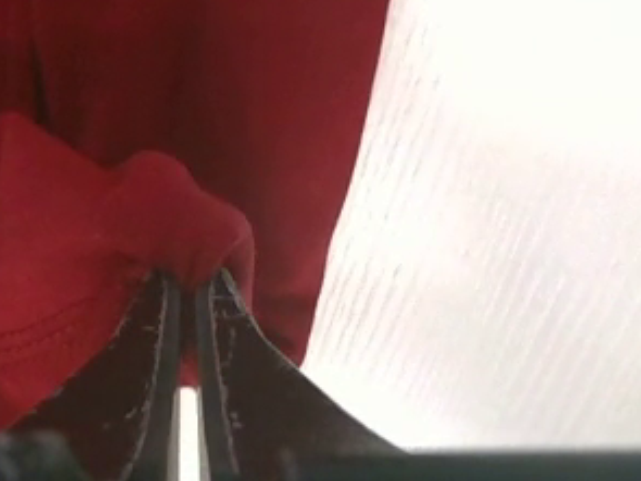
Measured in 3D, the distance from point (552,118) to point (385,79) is 5.0 cm.
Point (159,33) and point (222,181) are 4.8 cm apart.
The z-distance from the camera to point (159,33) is 22.9 cm.
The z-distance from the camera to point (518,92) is 25.2 cm.
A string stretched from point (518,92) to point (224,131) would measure 8.6 cm.
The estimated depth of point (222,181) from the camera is 24.9 cm.
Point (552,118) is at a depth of 25.5 cm.
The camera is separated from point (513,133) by 25.8 cm.
